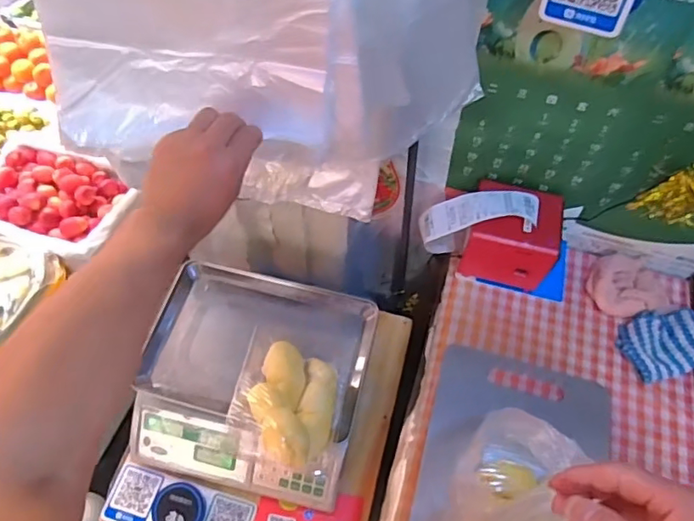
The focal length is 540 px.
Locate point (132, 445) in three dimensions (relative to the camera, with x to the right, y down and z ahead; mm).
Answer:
(-340, 293, 836)

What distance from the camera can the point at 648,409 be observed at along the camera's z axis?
750mm

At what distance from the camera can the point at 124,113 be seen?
1.746 feet

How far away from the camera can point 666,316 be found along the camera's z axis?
0.791 meters

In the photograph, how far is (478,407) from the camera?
746mm

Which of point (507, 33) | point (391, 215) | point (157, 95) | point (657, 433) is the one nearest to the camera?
point (157, 95)

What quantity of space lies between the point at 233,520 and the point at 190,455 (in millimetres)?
116

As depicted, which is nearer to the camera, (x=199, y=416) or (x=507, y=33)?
(x=507, y=33)

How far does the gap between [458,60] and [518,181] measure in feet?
0.985

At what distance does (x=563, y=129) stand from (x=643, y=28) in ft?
0.502

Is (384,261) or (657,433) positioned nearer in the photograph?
(657,433)

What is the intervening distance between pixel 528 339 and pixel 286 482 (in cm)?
41.9

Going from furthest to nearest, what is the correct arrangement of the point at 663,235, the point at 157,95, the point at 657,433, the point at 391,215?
the point at 391,215, the point at 663,235, the point at 657,433, the point at 157,95

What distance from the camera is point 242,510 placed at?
80.5 cm

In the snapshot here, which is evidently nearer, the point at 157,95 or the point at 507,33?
the point at 157,95

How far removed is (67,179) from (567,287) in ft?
3.566

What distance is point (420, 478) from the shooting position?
0.693m

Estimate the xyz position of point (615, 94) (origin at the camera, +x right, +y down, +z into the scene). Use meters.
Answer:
(0.335, -0.206, 0.678)

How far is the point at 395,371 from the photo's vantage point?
3.072 ft

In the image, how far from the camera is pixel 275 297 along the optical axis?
881mm

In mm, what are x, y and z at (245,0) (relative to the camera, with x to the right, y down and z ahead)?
(-85, -217, 448)

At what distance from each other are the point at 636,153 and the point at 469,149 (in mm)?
221

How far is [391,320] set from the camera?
0.977 meters
